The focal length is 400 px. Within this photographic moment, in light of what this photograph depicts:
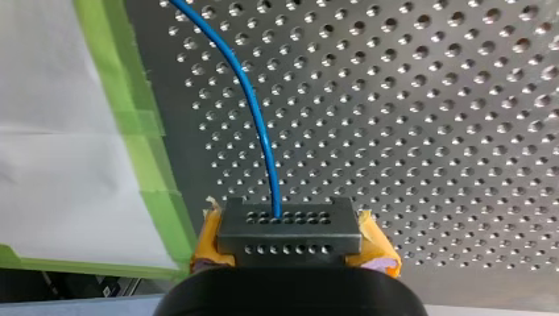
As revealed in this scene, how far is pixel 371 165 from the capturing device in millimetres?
328

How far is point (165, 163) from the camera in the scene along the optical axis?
14.60 inches

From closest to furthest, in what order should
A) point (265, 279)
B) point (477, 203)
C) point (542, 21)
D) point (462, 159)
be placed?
point (265, 279) < point (542, 21) < point (462, 159) < point (477, 203)

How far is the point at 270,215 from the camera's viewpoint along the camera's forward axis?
4.77 inches

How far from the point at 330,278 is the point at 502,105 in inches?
9.84

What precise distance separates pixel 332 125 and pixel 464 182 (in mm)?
116

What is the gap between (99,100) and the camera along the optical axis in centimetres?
34.2

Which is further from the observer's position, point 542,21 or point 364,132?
point 364,132

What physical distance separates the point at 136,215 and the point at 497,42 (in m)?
0.363

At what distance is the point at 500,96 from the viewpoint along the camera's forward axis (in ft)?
0.890

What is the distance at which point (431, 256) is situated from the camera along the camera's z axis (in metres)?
0.380

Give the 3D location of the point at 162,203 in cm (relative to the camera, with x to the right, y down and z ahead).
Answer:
(-12.1, 3.5, 40.5)

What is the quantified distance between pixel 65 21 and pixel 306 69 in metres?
0.187

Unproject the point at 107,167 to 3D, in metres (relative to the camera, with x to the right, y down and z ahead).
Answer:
(-0.171, -0.001, 0.391)

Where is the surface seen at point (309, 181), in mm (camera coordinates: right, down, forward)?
(25, 10, 350)

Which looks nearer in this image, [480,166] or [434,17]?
[434,17]

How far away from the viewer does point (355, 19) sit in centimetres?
25.9

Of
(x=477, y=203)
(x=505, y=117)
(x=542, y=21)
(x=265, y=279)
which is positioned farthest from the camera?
(x=477, y=203)

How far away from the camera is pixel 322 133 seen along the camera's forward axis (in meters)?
0.317

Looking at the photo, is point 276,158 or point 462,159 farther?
point 276,158

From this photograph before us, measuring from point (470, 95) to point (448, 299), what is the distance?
0.234 m

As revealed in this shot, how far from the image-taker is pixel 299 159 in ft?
1.107

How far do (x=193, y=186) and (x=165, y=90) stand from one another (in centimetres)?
10.2
